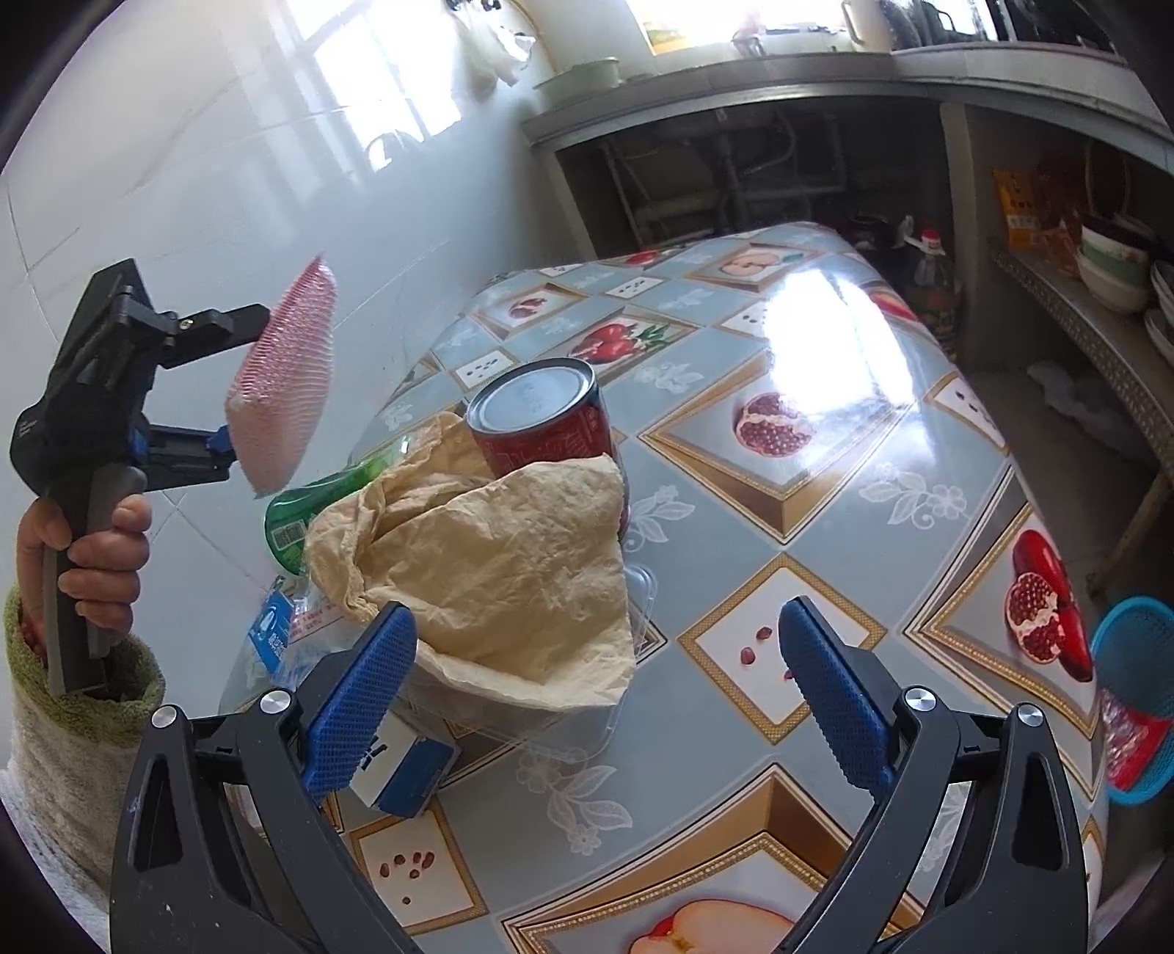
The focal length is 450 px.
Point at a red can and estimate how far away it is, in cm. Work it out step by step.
Location: (544, 409)
Edge pixels: (478, 445), (605, 410)
Apparent size = sqrt((605 - 478)^2 + (445 - 410)^2) = 132 px
Real size: about 5.9 cm
Distance from the camera = focal length * real size / apparent size = 450 * 5.9 / 132 = 20.1 cm
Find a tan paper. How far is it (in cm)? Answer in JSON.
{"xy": [507, 571], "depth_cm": 15.4}
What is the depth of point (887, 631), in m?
0.155
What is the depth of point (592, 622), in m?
0.161
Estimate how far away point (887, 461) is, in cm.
21.2
